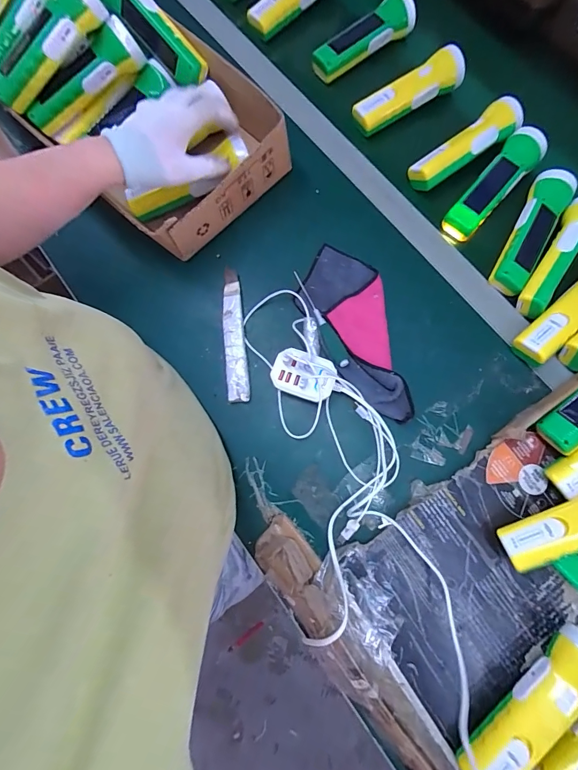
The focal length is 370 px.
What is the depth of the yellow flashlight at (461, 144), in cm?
50.7
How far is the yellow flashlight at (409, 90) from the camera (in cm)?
53.3
